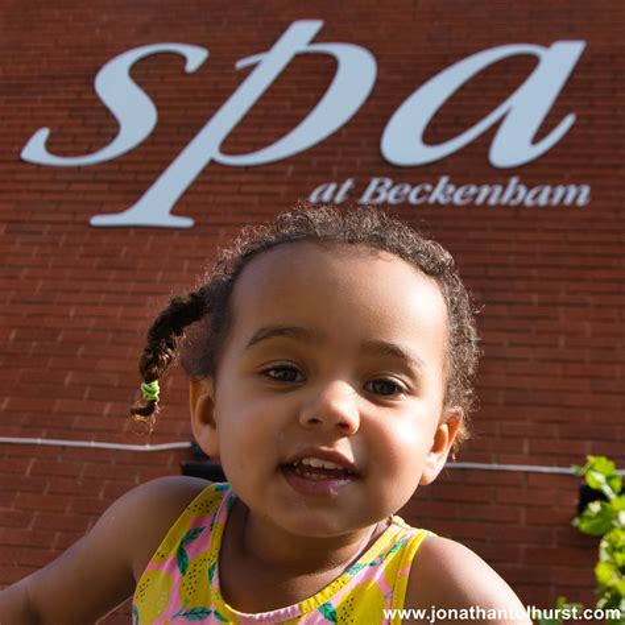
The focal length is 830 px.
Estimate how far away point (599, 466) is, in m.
2.36
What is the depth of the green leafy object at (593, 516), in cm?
225.8
